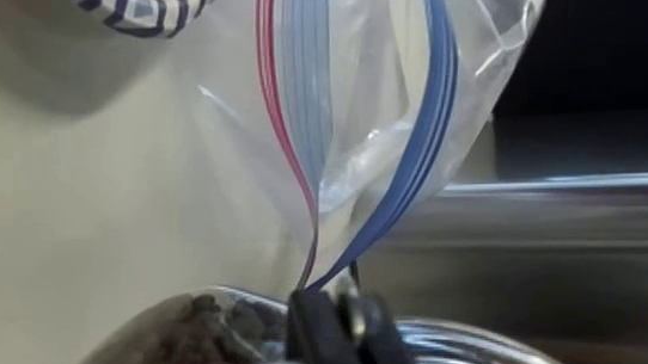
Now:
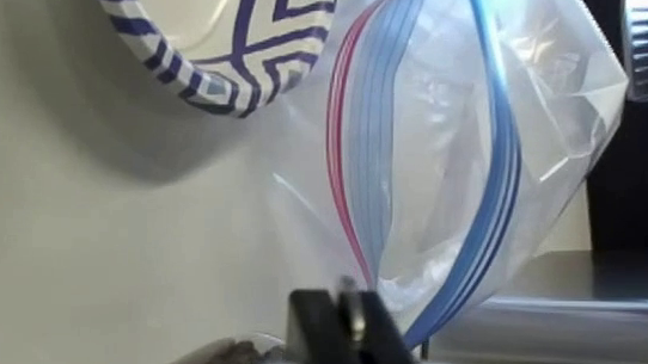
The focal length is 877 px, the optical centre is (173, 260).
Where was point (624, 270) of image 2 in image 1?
[535, 143]
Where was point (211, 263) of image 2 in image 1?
[144, 192]
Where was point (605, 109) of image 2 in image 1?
out of view
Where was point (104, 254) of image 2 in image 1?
[35, 202]
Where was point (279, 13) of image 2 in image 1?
out of view
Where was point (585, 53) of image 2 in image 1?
out of view
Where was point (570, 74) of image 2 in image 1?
out of view
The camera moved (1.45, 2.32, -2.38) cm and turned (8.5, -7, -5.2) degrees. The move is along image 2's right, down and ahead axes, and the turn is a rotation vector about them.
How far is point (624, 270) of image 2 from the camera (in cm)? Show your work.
In image 1: (535, 143)
Lens distortion: small
Without the rotation = (535, 143) rotated by (-8.5, 7, 5.2) degrees = (669, 311)
Disparity in x = 669 - 624 = 45 px
Pixels from centre = 669 - 173 = 496 px
Depth = (focal length · move right - pixels from centre · move ahead) / disparity = (877 · 1.45 - 496 · (-2.38)) / 45 = (1271.65 - (-1180.48)) / 45 = 2452.13 / 45 = 54.5 cm
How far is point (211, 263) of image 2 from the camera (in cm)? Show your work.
In image 1: (144, 192)
Lens distortion: small
Without the rotation = (144, 192) rotated by (-8.5, 7, 5.2) degrees = (252, 325)
Disparity in y = 325 - 263 = 62 px
Pixels from centre = 325 - 260 = 65 px
Depth = (focal length · move down - pixels from centre · move ahead) / disparity = (877 · 2.32 - 65 · (-2.38)) / 62 = (2034.64 - (-154.7)) / 62 = 2189.34 / 62 = 35.3 cm
